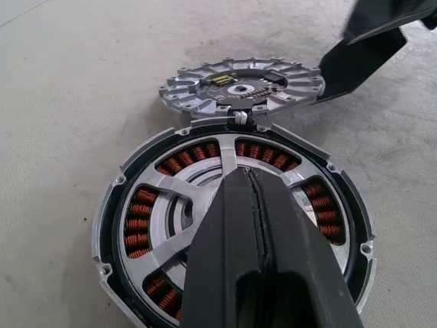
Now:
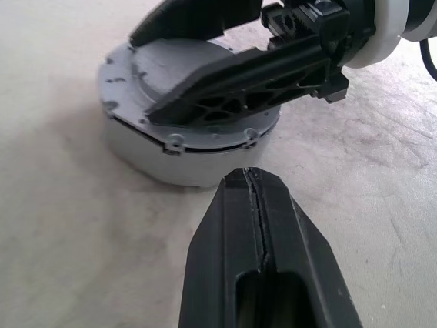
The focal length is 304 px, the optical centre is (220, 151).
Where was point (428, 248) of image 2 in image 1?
out of view
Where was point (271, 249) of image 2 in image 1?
on the gripper
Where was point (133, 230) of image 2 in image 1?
out of view
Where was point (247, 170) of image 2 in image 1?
on the gripper
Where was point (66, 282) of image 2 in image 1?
out of view
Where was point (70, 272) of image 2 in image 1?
out of view
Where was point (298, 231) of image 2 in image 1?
on the gripper
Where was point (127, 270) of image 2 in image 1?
out of view
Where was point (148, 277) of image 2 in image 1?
out of view
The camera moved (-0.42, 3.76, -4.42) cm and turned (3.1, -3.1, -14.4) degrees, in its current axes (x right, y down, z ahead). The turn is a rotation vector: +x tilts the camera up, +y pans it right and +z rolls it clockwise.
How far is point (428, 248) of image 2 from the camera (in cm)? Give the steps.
Match in image 1: out of view, so can't triangulate
Depth: about 13.5 cm
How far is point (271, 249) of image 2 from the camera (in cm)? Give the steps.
Match in image 1: it moves with the camera, so can't triangulate
Depth: about 5.9 cm
